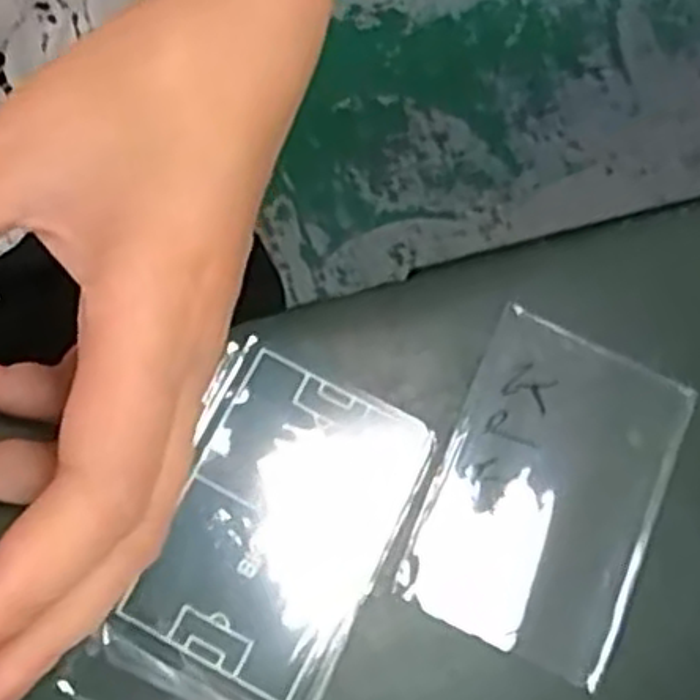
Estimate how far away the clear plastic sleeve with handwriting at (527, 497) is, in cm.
25.8
